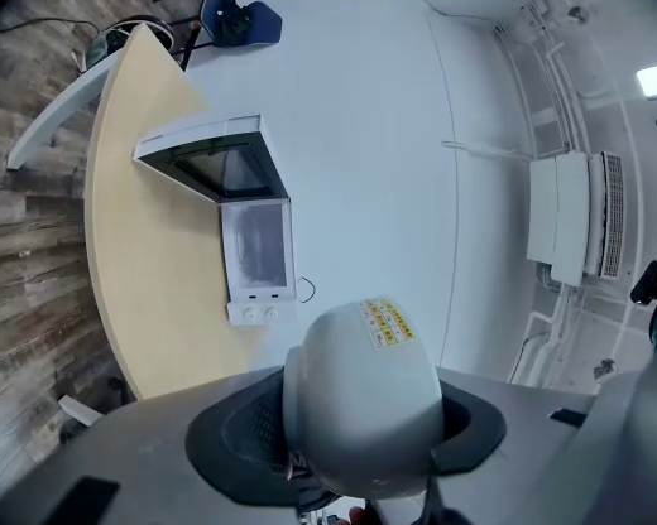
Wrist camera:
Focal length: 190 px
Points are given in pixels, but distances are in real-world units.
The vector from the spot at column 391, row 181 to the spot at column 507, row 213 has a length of 111.6 centimeters.
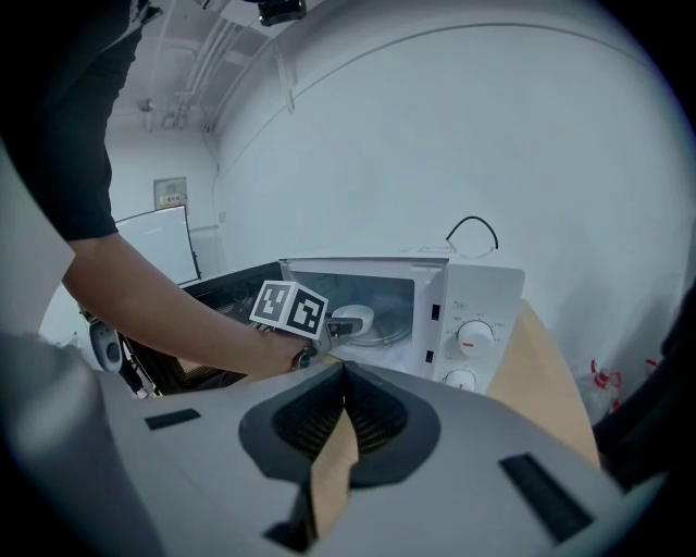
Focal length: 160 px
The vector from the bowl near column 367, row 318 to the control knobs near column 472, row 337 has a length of 22.4 centimeters.
